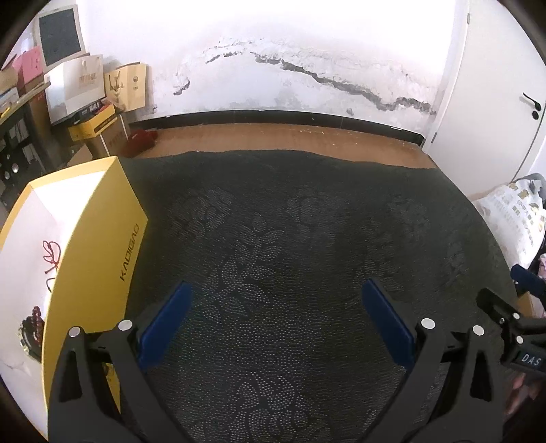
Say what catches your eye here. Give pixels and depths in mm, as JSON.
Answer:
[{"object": "tabletop", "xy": [290, 238], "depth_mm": 252}]

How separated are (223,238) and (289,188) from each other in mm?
126

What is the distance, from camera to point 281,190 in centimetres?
30.5

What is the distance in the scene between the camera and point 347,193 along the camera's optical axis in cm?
31.2

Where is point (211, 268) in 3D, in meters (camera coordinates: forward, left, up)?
(0.221, 0.069, -0.053)

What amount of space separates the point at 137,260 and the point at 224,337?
0.14 m

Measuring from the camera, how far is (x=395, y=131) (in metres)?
1.43

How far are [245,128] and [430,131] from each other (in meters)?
1.56

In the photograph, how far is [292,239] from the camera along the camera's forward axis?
25.1 centimetres

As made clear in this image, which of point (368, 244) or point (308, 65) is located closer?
point (368, 244)

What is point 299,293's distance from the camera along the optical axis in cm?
20.8

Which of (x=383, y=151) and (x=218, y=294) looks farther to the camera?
(x=383, y=151)

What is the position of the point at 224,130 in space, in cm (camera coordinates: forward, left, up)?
(134.3, 34.4, 63.7)

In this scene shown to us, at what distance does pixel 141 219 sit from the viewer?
232mm

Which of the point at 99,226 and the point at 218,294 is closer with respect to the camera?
the point at 99,226

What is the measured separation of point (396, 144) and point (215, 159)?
64.35 inches

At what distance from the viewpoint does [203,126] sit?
1.38 meters

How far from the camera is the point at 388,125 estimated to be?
139.8cm
